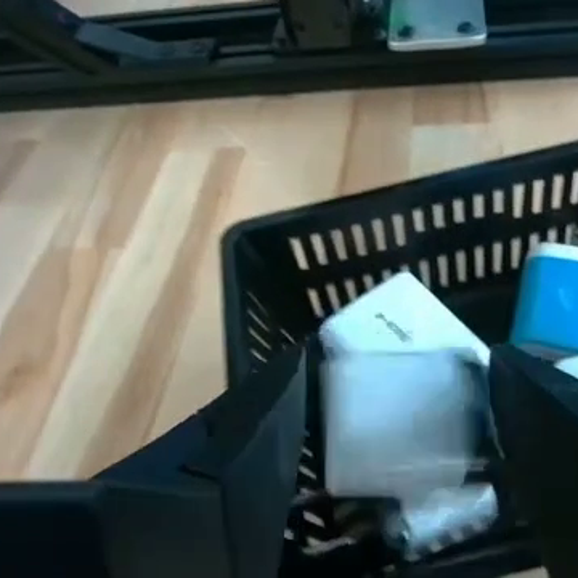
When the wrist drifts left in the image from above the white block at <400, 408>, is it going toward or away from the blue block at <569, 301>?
away from
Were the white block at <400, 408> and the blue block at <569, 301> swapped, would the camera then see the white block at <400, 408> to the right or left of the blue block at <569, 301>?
right
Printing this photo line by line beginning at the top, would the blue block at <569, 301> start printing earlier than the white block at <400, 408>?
yes
